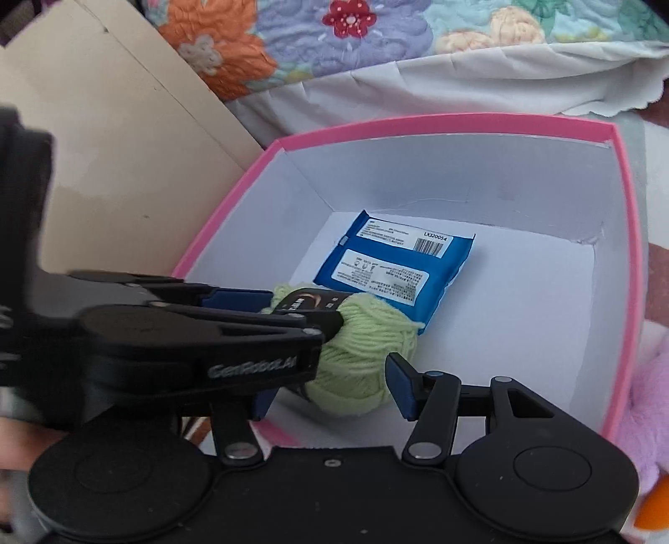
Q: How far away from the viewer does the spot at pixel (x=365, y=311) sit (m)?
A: 0.188
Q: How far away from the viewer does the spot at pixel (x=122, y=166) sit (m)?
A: 0.200
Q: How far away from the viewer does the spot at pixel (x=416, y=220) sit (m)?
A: 0.280
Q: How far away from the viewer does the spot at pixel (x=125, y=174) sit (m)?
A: 0.204
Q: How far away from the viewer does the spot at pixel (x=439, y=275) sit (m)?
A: 0.210
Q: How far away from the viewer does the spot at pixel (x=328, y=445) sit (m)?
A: 0.215
